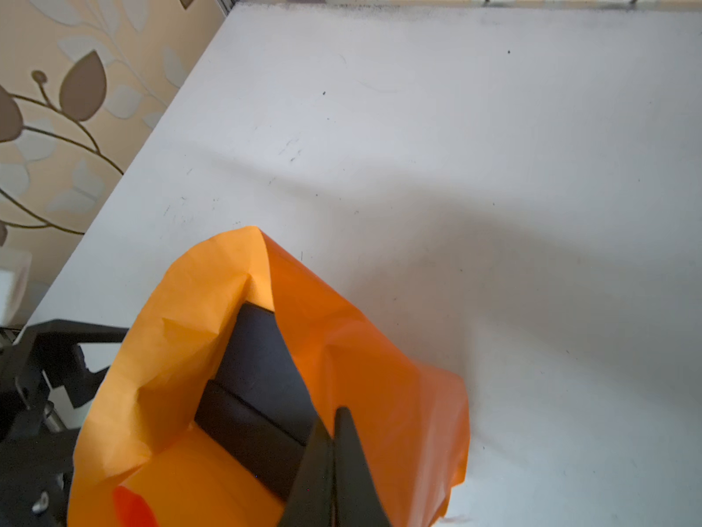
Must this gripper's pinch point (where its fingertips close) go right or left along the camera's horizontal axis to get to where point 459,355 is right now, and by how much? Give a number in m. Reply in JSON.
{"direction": "right", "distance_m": 0.104}

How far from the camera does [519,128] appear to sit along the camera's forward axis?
0.326 m

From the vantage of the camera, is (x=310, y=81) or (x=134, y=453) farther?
(x=310, y=81)

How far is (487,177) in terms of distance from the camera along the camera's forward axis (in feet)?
1.042

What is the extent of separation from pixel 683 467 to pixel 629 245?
6.06 inches

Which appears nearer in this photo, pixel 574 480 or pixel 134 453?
pixel 134 453

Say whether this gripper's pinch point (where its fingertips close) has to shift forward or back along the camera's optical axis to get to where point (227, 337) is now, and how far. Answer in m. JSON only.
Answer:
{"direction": "forward", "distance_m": 0.057}

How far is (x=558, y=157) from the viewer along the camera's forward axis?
30.5cm

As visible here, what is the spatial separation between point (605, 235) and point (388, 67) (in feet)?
1.035

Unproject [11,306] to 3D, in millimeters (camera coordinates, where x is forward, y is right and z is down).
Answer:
(140, -173, 20)

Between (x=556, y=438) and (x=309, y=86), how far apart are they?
0.477 meters

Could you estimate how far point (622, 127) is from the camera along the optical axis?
0.298 metres

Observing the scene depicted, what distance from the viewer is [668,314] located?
24.6cm

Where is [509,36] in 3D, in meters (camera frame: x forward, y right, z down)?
(0.367, 0.193, -0.261)

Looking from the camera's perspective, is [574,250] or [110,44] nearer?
[574,250]

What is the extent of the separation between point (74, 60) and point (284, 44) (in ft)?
1.108

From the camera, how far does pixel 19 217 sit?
1.466 ft

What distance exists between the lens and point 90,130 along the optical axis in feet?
1.594

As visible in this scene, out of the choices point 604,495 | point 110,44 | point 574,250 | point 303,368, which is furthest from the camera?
point 110,44

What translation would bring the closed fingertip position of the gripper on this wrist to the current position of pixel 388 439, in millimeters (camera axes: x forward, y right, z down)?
(10, 20, 9)

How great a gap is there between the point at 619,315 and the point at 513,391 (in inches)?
4.04

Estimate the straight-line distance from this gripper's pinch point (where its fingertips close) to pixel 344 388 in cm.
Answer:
1.1

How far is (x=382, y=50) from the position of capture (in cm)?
41.7

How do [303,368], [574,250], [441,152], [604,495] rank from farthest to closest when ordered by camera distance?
[441,152] > [574,250] > [604,495] > [303,368]

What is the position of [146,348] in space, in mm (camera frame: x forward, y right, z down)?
(131, -94, 36)

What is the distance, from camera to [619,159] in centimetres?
29.0

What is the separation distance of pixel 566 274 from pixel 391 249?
156 mm
